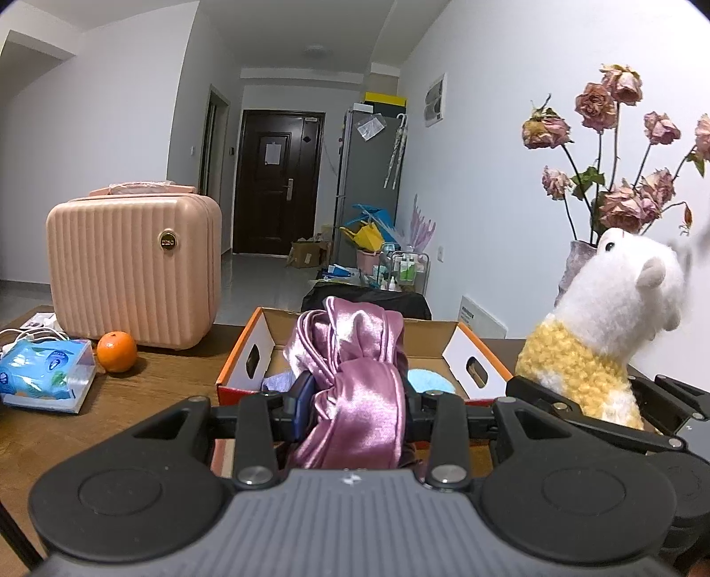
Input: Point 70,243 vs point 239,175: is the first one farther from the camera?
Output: No.
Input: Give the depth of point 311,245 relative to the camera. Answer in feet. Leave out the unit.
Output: 13.9
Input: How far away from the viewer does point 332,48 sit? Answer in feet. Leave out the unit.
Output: 9.9
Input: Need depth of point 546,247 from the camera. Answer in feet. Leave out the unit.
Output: 3.2
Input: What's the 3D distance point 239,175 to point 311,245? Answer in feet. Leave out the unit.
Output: 5.0
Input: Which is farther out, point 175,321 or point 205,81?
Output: point 205,81
